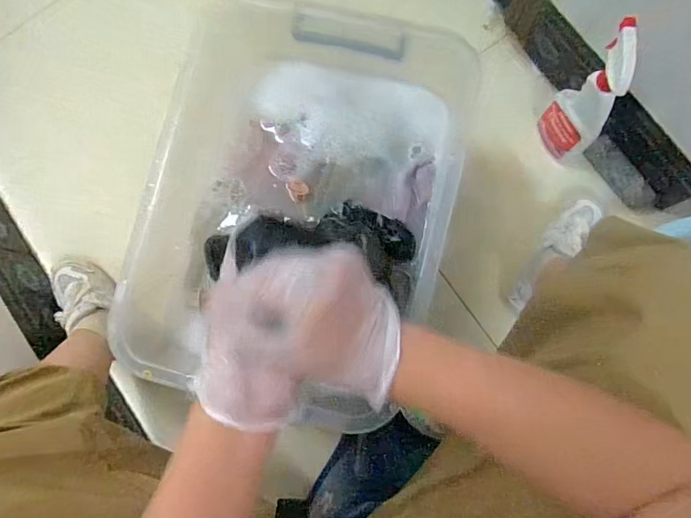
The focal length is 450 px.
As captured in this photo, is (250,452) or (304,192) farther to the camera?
(304,192)

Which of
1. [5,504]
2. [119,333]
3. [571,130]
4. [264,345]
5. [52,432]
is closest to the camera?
[264,345]

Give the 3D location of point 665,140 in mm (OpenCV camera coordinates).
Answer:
(487, -179, 666)

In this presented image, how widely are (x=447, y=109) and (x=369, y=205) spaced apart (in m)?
0.161

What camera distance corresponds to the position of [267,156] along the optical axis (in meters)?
0.630

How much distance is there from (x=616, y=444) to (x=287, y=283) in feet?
0.794

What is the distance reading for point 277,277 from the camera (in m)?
0.258

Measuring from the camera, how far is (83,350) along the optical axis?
686 mm

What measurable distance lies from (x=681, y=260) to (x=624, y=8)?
0.406m

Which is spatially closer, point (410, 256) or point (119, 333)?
point (119, 333)

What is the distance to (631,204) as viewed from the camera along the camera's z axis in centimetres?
76.9

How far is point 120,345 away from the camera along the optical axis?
0.522 m

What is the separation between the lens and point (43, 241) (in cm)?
87.9

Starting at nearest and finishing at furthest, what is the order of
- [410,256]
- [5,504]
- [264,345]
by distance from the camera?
[264,345] < [5,504] < [410,256]

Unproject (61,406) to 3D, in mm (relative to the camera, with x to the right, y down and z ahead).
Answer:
(-330, 172, 531)

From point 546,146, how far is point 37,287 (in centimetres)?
93.6

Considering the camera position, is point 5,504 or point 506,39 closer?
point 5,504

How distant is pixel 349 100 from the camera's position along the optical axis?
0.617m

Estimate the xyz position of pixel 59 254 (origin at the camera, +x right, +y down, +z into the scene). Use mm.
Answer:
(-540, -7, 871)

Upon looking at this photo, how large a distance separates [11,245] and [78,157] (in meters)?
0.203

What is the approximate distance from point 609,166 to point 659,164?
0.082 meters

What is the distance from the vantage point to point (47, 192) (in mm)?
896

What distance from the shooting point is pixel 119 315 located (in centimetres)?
52.6
